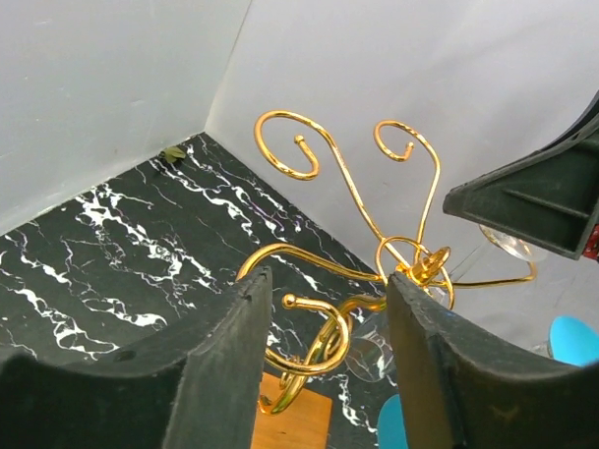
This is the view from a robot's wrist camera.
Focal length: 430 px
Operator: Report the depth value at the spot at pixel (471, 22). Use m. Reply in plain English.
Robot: From the lens, the spot at pixel (471, 22) is about 0.477 m away.
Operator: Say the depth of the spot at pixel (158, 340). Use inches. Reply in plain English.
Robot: The distance from the camera to the spot at pixel (158, 340) is 3.5 in.
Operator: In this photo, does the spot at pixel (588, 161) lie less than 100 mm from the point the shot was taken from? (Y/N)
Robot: N
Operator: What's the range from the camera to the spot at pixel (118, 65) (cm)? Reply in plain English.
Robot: The spot at pixel (118, 65) has a depth from the camera of 47.5 cm.
